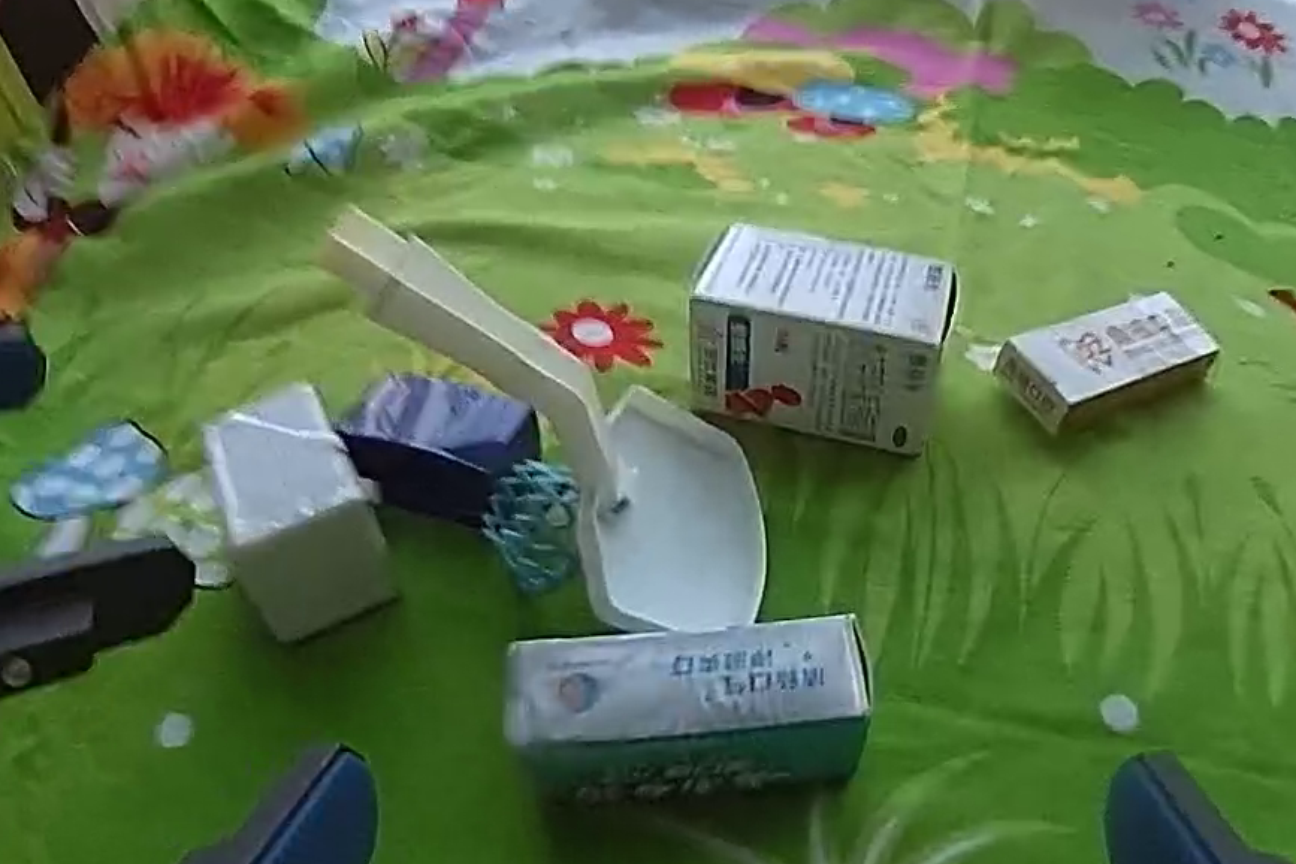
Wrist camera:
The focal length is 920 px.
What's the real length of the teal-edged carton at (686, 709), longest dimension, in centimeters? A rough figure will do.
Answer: Roughly 7 centimeters.
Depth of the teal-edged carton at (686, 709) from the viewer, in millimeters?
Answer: Roughly 169 millimeters.
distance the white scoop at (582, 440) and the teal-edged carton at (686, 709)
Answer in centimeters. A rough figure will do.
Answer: Roughly 6 centimeters.
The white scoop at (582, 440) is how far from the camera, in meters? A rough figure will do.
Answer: Roughly 0.19 meters.
